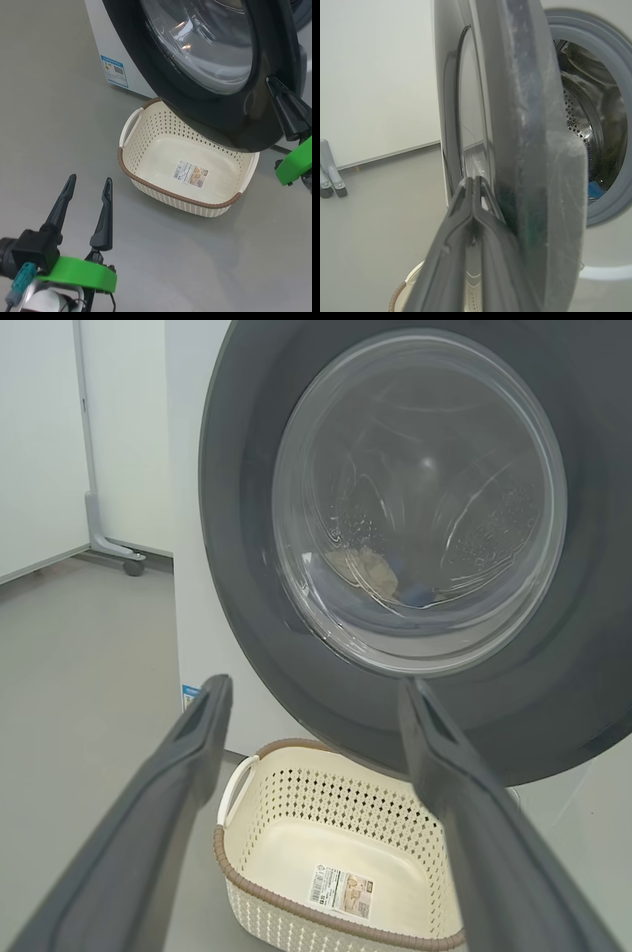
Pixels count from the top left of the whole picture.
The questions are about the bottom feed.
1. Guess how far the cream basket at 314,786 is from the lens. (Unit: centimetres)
63.5 cm
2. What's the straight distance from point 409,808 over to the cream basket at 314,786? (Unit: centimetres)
13.7 cm
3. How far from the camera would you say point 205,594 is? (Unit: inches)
23.5 in
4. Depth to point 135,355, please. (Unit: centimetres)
116.7 cm
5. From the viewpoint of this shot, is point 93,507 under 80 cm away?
no
